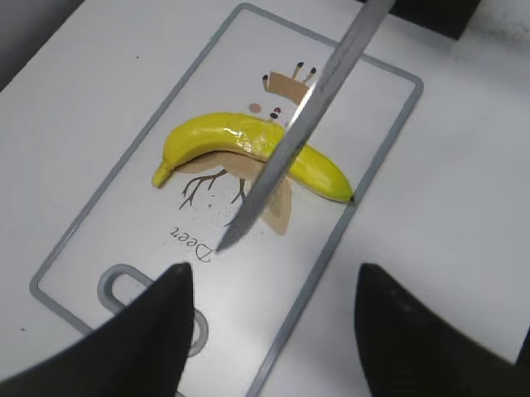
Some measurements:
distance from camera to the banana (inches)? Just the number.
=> 14.3
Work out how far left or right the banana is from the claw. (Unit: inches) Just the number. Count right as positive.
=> -1.3
